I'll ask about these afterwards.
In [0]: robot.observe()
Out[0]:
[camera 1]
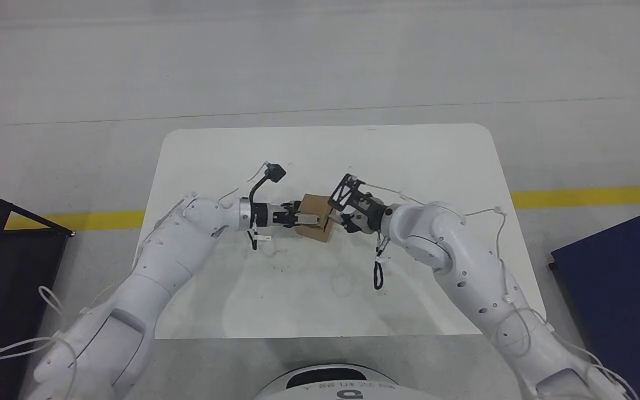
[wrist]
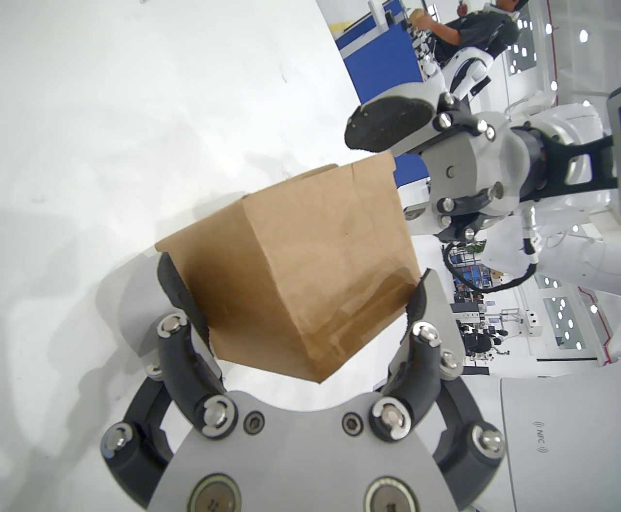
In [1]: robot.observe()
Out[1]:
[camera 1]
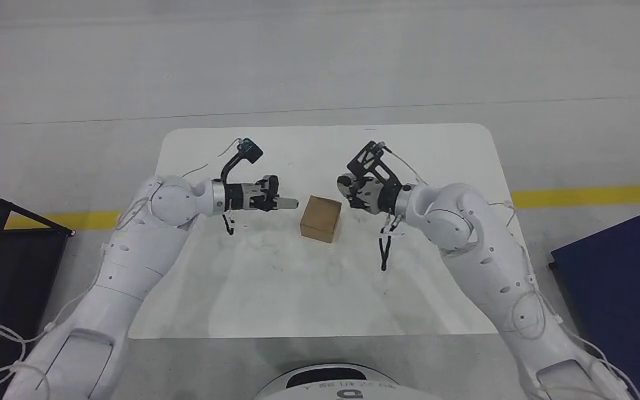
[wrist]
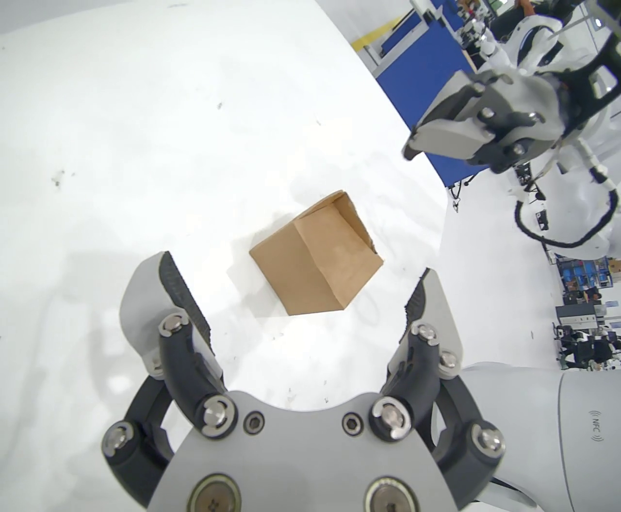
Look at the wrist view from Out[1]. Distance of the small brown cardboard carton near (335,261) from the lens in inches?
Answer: Approximately 7.7 in
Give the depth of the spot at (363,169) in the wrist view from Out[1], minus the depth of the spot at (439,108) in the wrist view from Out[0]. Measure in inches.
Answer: 10.2 in
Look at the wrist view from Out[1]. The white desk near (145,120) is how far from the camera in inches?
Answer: Approximately 8.0 in
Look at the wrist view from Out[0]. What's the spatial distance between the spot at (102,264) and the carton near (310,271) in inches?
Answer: Approximately 3.9 in
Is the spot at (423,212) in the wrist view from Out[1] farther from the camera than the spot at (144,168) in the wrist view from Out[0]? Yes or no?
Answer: Yes
